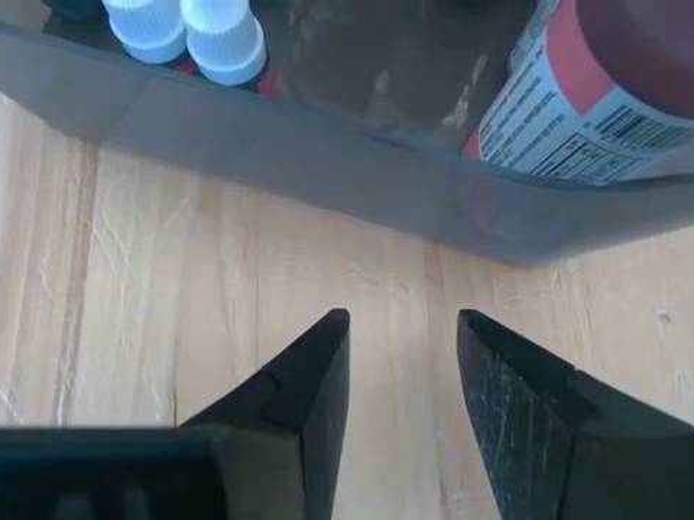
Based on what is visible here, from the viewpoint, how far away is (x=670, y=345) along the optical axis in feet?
0.433

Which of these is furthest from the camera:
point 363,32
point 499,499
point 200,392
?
point 363,32

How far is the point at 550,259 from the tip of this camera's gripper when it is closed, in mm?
46

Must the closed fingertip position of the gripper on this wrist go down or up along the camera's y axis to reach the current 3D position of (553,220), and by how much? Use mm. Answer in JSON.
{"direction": "up", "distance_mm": 27}

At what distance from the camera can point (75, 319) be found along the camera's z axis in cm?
12.6

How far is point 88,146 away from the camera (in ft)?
0.461

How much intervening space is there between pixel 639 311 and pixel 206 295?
12.3cm

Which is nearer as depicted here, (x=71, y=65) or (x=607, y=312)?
(x=71, y=65)

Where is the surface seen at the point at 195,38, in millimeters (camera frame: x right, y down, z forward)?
(-35, -51, 110)

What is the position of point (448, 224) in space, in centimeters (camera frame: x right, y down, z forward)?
(2.5, -0.9, 11.5)

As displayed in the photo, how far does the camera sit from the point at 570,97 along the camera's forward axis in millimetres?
83

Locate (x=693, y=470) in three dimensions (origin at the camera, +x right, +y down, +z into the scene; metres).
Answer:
(0.031, 0.019, 0.041)

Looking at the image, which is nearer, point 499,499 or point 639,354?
point 499,499

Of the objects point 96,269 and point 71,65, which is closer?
point 71,65

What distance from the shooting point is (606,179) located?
9.4cm

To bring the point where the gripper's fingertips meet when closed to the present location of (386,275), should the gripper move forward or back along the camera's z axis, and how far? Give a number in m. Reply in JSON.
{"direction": "forward", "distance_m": 0.025}

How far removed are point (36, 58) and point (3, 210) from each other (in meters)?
0.061

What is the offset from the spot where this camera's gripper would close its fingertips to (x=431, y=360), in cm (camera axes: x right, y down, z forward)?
(0.9, 0.8, 1.9)

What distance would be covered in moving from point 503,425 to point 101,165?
0.416ft

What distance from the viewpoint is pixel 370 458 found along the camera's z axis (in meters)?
0.121

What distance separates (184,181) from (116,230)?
0.075 feet

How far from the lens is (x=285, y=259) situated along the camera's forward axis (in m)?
0.134

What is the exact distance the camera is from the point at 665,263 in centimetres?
13.8

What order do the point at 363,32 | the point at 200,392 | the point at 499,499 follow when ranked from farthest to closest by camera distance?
the point at 363,32, the point at 200,392, the point at 499,499

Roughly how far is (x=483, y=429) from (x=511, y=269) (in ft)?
0.189

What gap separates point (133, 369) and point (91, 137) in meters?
0.066

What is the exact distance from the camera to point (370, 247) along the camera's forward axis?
136 mm
